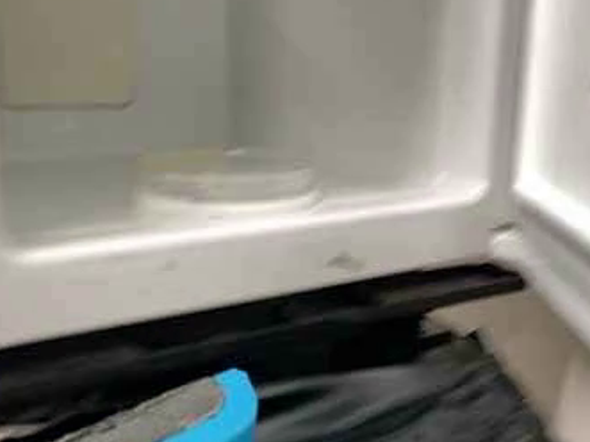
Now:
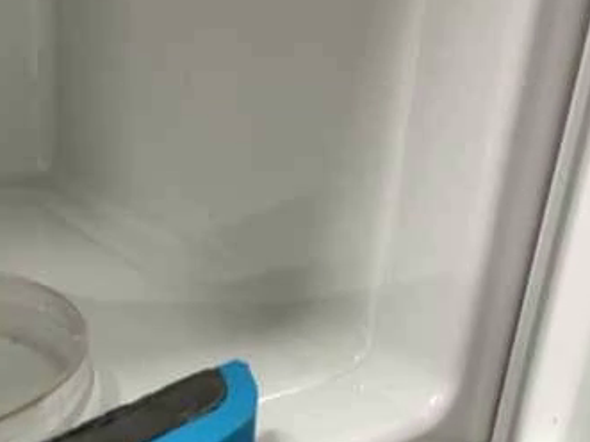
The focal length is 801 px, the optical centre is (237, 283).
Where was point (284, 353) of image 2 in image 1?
[396, 190]
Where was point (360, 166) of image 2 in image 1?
[429, 87]
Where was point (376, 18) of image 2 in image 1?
[431, 13]
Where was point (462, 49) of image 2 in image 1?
[473, 18]
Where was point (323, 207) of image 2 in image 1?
[411, 114]
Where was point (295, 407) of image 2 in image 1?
[406, 199]
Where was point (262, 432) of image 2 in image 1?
[392, 204]
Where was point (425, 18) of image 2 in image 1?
[454, 8]
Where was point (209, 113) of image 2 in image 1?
[340, 84]
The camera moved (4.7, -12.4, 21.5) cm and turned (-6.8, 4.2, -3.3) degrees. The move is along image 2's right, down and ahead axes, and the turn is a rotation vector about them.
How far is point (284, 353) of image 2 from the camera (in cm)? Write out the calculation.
Same point in image 1: (396, 190)
Lens distortion: small
Corrected for the turn = (396, 190) rotated by (6.8, -4.2, 3.3) degrees = (346, 101)
Parallax in y = 101 - 353 = -252 px
Pixels from centre = 101 - 283 = -182 px
Depth = (focal length × move down - pixels from centre × move ahead) / parallax = (801 × (-12.4) - (-182) × 21.5) / (-252) = (-9932.4 - (-3913)) / (-252) = -6019.4 / (-252) = 23.9 cm
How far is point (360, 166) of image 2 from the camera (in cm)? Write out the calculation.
Same point in image 1: (429, 87)
Lens distortion: small
Corrected for the turn = (429, 87) rotated by (6.8, -4.2, 3.3) degrees = (387, -3)
Parallax in y = -3 - 166 = -169 px
Pixels from centre = -3 - 283 = -286 px
Depth = (focal length × move down - pixels from centre × move ahead) / parallax = (801 × (-12.4) - (-286) × 21.5) / (-169) = (-9932.4 - (-6149)) / (-169) = -3783.4 / (-169) = 22.4 cm
